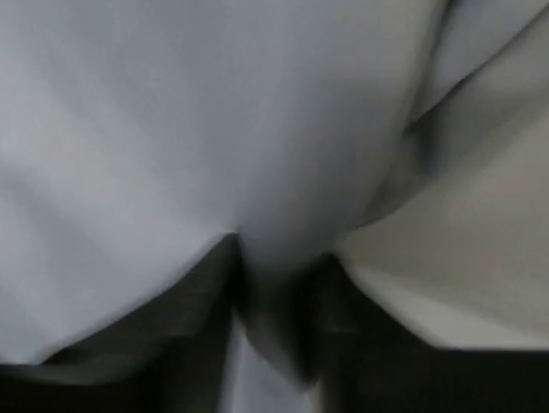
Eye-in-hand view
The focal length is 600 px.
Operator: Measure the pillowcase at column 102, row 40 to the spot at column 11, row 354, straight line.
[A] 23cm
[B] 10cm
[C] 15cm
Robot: C
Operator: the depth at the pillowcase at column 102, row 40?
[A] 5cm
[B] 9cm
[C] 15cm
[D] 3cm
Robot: C
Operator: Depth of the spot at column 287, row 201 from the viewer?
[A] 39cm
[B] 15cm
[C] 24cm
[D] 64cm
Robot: B
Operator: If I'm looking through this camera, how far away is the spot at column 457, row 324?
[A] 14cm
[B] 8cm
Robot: A
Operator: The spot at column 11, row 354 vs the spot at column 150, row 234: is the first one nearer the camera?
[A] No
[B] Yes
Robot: A
